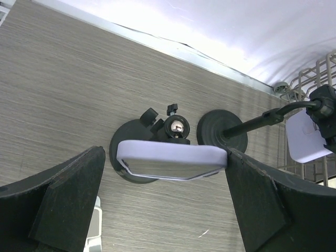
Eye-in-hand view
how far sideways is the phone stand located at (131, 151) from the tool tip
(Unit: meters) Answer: 0.018 meters left
